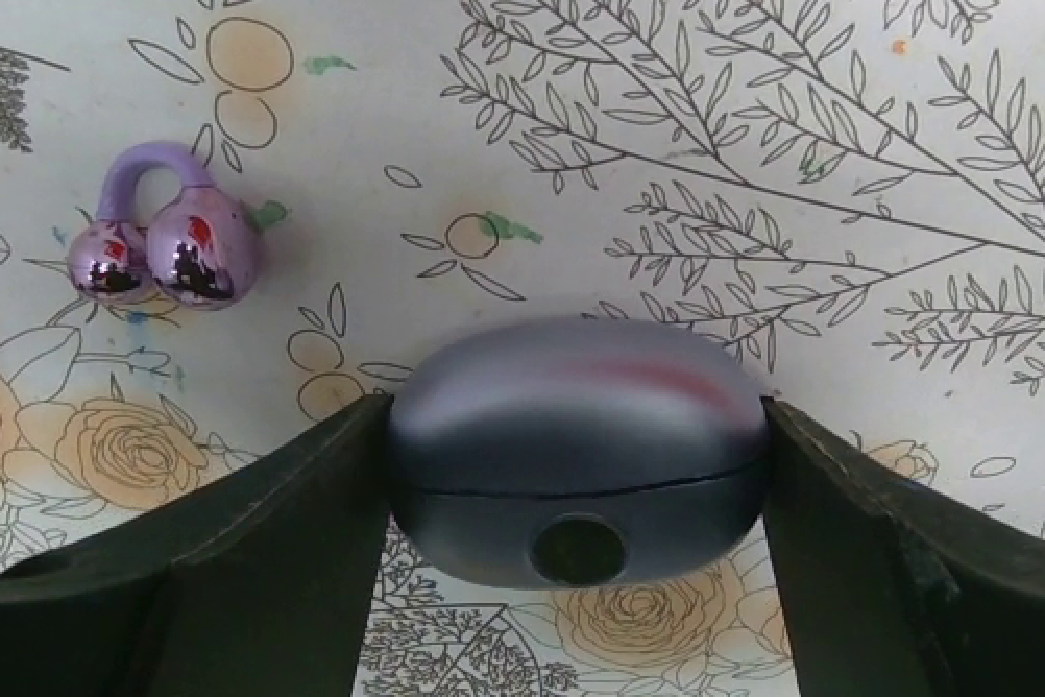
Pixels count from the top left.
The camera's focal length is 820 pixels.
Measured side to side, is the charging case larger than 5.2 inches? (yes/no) no
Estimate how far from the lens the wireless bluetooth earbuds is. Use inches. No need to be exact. 5 inches
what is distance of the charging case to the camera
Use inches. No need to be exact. 5 inches
